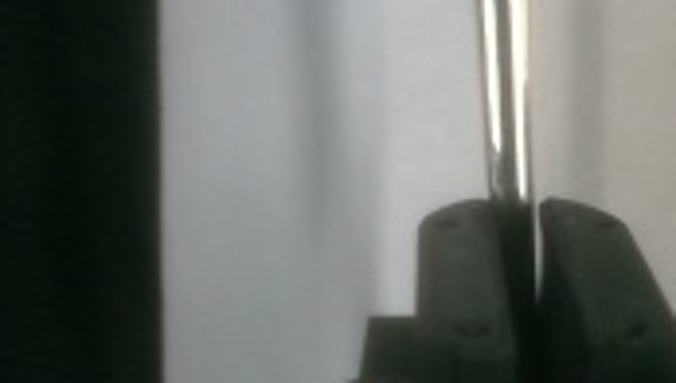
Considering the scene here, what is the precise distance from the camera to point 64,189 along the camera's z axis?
0.210 m

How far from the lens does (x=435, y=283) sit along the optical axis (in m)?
0.086

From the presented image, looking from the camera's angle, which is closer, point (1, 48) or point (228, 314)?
point (228, 314)

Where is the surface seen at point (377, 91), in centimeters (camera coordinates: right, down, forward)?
(0.7, -1.8, 15.5)

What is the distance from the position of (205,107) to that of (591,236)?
8.4 centimetres

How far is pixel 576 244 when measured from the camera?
0.088m

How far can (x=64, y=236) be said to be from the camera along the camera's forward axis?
0.211 meters

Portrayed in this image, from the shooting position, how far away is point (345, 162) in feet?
0.511

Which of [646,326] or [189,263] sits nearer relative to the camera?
[646,326]

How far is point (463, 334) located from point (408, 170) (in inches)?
3.14

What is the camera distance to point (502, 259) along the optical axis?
0.090 meters

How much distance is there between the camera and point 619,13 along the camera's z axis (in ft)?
0.511

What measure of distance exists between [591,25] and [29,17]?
0.128m

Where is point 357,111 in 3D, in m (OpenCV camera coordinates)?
(0.004, -0.014, 0.155)

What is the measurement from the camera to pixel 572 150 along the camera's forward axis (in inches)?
6.19

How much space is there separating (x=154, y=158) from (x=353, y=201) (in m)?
0.036

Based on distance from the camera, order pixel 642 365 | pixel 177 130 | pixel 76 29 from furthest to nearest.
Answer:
pixel 76 29
pixel 177 130
pixel 642 365

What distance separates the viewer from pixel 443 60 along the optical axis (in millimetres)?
155

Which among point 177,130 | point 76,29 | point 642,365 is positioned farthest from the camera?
point 76,29

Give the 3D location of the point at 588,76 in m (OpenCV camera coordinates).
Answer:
(0.047, -0.022, 0.156)

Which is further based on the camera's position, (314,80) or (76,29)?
(76,29)

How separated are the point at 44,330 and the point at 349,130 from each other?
0.348 ft
